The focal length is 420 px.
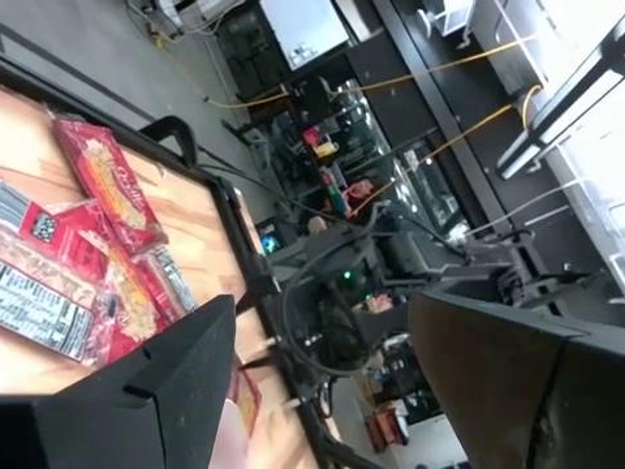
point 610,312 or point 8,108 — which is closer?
point 8,108

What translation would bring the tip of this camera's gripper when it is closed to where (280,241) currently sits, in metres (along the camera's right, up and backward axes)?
(-0.234, -0.031, -2.884)

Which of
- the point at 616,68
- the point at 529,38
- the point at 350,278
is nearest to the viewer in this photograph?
the point at 350,278

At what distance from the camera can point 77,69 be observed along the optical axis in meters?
2.388

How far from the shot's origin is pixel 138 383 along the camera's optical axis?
0.060m

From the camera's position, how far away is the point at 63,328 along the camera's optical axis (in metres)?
0.311

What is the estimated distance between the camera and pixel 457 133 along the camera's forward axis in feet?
16.303

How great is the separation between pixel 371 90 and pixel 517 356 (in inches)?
210.01

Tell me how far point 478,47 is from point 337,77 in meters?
1.639

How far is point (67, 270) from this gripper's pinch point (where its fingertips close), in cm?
30.0

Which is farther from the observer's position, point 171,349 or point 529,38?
point 529,38

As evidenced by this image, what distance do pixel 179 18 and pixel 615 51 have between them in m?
3.961

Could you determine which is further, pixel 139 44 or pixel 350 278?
pixel 139 44

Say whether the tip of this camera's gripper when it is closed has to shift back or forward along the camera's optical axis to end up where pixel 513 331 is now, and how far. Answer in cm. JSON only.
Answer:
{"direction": "back", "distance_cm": 3.8}

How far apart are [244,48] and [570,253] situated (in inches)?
183.20

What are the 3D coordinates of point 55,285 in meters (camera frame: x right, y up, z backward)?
(-0.202, -0.040, -0.315)

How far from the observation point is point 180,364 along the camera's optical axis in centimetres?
6.7

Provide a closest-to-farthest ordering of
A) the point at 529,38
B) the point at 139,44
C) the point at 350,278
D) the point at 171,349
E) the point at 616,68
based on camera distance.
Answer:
the point at 171,349 < the point at 350,278 < the point at 616,68 < the point at 139,44 < the point at 529,38

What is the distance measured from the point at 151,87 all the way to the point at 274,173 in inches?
89.08

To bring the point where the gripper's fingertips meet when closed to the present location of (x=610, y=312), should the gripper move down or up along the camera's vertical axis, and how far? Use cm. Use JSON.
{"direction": "down", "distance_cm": 81.8}

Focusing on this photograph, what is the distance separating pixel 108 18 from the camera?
3179 millimetres

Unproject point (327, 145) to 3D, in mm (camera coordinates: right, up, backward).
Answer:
(162, 1031, -4926)

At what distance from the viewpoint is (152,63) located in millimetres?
3675

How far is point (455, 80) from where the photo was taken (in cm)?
501.0

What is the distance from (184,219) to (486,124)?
16.305 feet

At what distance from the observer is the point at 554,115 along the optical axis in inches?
124.95

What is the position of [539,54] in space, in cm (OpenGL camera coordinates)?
(226.6, 180.7, -439.0)
